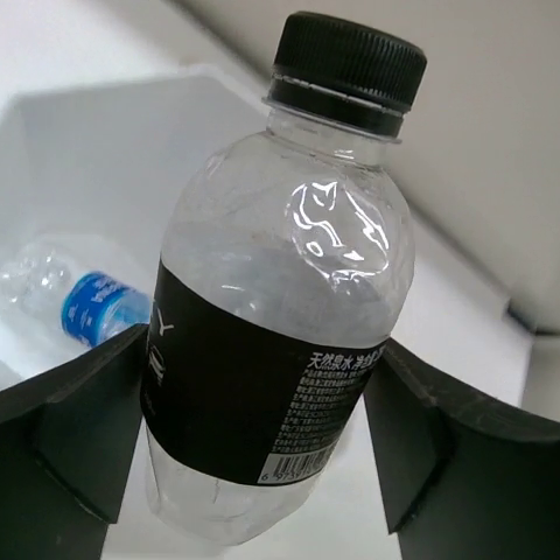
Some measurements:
### Looking at the image, how far left or right of the fingertips is the short bottle at pixel [288, 250] in metres? Use a full sentence.
The TCP must translate sideways to align with the short bottle at pixel [288, 250], by 0.009 meters right.

### Current distance from fingertips to the dark label at pixel [247, 403] in metres? Use a full sentence.
The dark label at pixel [247, 403] sits 0.047 meters from the gripper's fingertips.

### Could you estimate how far the barcode at pixel [284, 469] is from the fingertips of the gripper in metres? Use a full sentence.
The separation between the fingertips and the barcode at pixel [284, 469] measures 0.047 meters.

